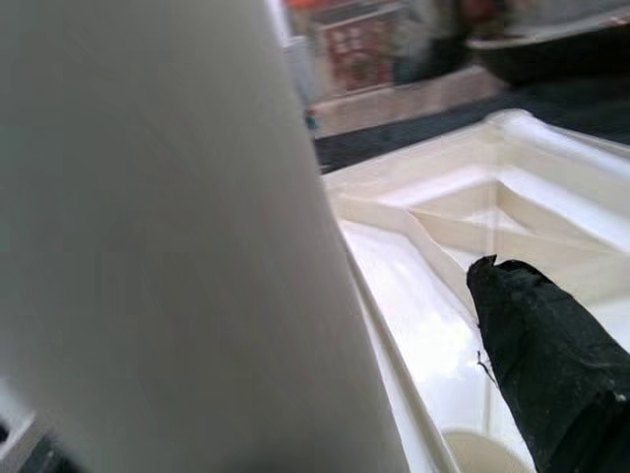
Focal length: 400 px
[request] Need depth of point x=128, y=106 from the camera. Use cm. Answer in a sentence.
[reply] The depth of point x=128, y=106 is 5.7 cm.
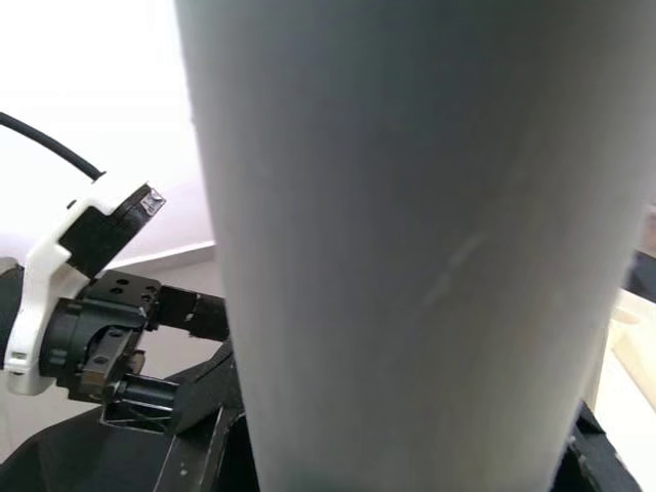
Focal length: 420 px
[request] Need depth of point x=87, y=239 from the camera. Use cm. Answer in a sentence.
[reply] The depth of point x=87, y=239 is 17.0 cm.
